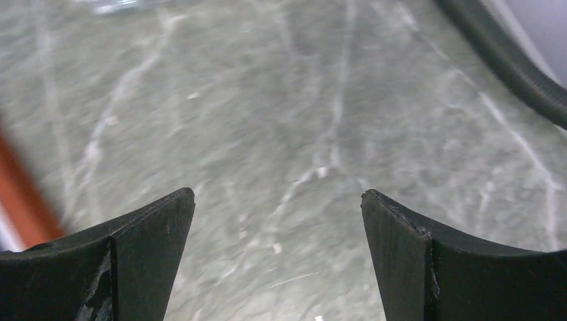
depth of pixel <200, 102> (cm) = 26.1
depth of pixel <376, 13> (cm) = 26.4
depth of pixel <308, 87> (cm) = 25.9
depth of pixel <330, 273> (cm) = 24.0
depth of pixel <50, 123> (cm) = 26.4
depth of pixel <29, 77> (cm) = 27.0
